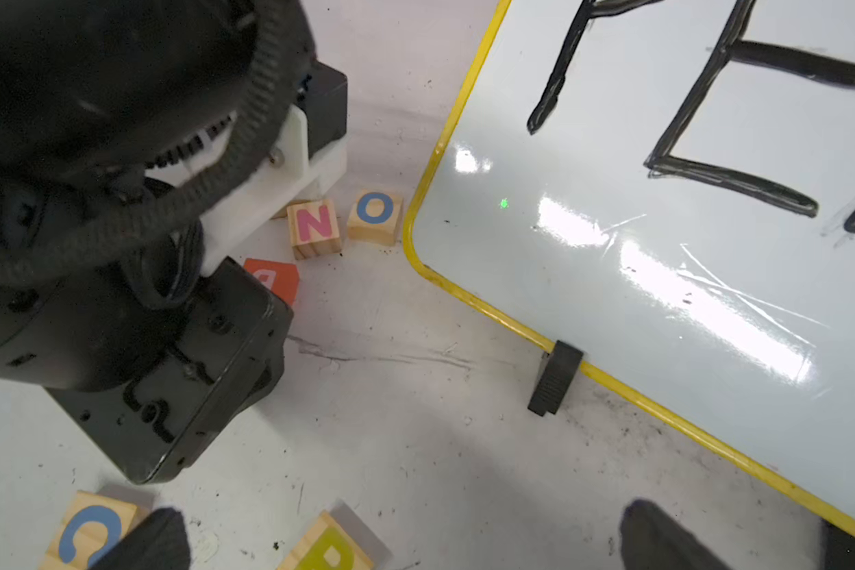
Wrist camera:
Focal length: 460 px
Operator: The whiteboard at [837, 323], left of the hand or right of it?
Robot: Right, I think.
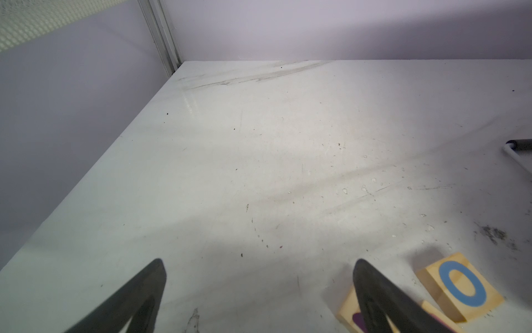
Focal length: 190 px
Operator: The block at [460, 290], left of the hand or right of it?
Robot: Right, I think.
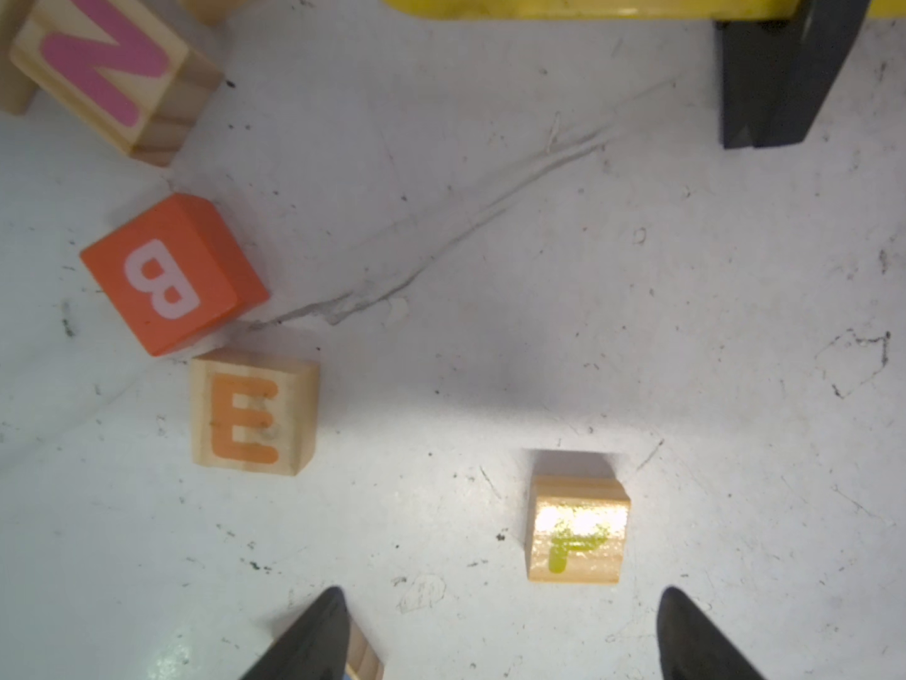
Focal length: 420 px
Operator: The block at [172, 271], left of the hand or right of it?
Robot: Left, I think.
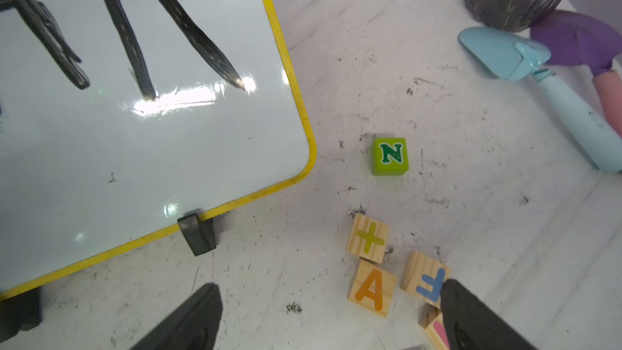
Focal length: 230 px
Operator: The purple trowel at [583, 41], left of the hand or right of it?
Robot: Right, I think.
